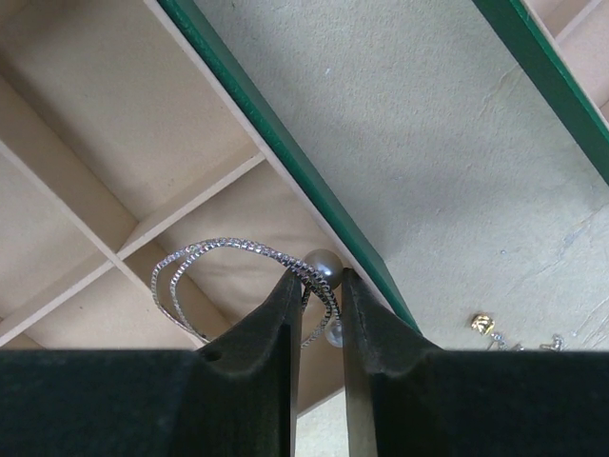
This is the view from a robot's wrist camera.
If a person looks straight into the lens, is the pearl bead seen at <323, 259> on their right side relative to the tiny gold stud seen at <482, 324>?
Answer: yes
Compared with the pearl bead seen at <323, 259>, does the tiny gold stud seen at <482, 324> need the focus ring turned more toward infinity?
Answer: yes
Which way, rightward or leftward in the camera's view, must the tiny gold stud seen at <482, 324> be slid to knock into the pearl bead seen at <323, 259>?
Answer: leftward
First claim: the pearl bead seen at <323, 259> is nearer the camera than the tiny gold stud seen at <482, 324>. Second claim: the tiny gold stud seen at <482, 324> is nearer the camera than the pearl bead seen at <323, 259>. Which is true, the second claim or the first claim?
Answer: the first claim
